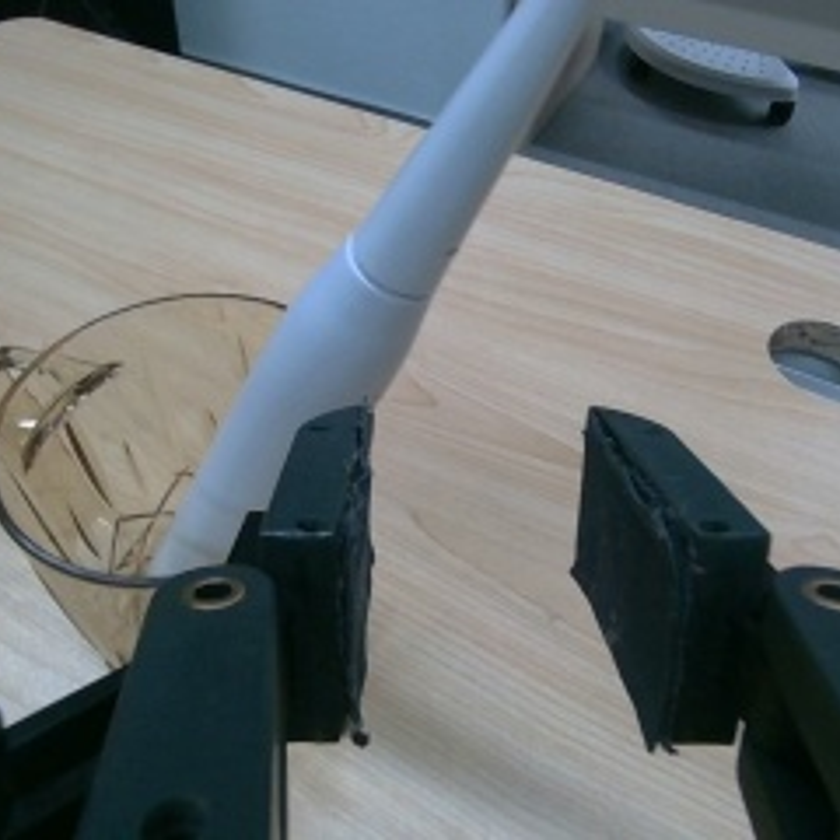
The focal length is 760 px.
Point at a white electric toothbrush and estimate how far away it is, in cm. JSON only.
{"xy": [334, 355], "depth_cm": 13.2}
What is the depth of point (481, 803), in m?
0.202
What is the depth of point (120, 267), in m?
0.345
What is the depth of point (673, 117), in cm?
172.4
